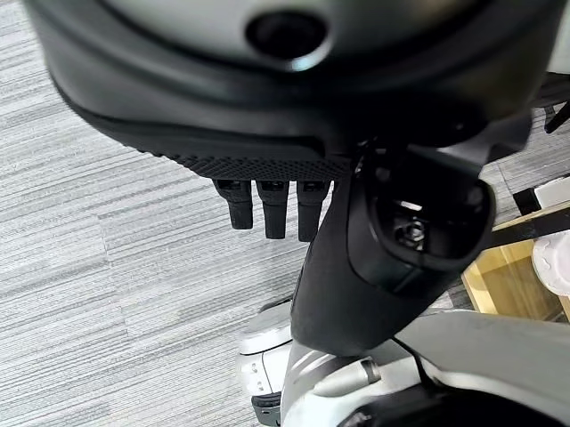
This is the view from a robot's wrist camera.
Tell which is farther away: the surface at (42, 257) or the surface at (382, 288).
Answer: The surface at (42, 257)
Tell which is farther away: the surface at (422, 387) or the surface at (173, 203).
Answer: The surface at (173, 203)
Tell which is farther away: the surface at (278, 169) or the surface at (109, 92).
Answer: The surface at (278, 169)
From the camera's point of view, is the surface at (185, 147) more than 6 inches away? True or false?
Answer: False
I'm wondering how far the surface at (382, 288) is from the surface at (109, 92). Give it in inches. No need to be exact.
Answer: About 3 inches
